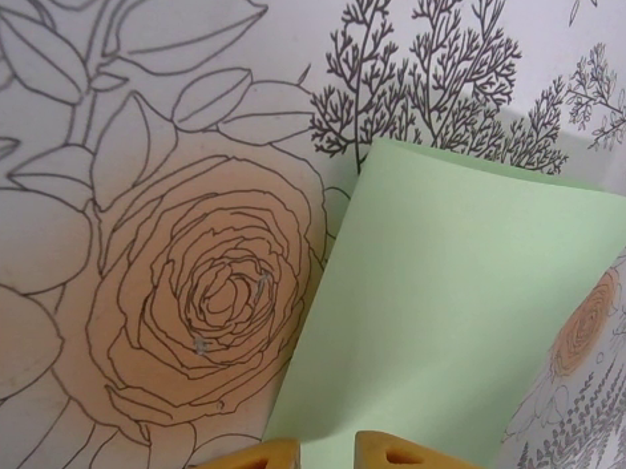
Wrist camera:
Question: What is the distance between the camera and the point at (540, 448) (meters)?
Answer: 0.188 m

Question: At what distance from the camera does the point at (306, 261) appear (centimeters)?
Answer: 7.9 cm

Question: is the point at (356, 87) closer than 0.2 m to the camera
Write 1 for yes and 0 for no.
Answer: 1

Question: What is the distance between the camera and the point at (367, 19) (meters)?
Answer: 0.072 m

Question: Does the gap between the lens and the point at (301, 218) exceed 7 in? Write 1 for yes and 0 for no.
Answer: 0

